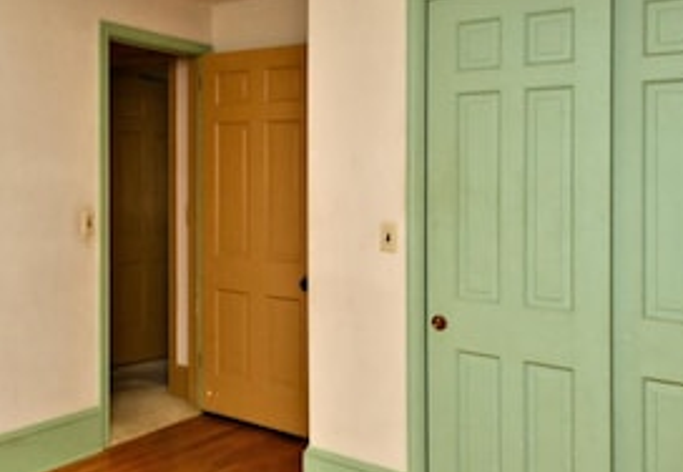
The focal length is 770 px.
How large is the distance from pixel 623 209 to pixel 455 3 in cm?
98

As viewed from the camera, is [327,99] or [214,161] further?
[214,161]

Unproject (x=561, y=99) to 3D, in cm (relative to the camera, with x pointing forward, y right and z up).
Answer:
(301, 75, 49)

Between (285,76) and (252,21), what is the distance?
1.58 feet

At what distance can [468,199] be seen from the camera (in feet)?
10.5

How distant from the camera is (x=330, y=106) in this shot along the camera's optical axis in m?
3.41

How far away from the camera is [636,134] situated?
293cm

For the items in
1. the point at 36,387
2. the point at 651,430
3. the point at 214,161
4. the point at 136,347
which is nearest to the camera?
the point at 651,430

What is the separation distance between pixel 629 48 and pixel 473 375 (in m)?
1.31

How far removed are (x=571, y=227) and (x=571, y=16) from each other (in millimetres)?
749

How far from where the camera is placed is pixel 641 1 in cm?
291

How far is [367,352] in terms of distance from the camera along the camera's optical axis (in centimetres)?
339

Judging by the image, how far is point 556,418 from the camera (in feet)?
10.1

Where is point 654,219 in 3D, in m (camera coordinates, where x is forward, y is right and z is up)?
(2.93, 1.01, 0.06)

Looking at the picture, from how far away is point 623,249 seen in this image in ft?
9.78

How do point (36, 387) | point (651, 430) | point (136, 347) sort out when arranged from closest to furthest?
point (651, 430) → point (36, 387) → point (136, 347)

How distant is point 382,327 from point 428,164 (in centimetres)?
70

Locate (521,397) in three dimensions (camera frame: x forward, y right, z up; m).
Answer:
(3.14, 0.64, -0.61)

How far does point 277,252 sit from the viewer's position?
4.35m

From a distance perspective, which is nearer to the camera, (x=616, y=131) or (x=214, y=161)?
(x=616, y=131)

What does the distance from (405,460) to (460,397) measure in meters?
0.36

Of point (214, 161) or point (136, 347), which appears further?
point (136, 347)

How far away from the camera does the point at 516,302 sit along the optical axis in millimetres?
3129
